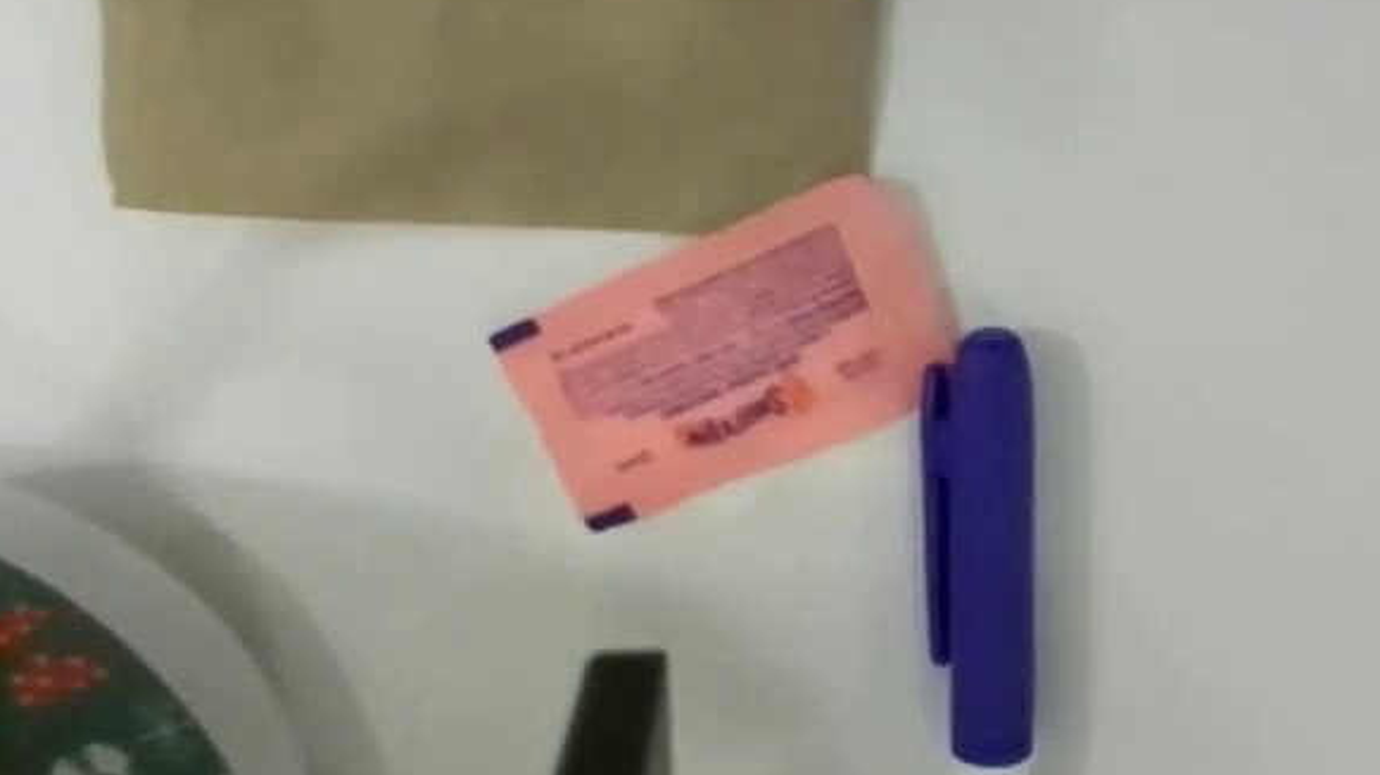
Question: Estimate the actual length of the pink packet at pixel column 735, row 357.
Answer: Around 6.2 cm.

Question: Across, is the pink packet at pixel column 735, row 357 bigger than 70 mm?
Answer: No.

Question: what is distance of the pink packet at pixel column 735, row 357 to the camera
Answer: Around 25.0 cm.

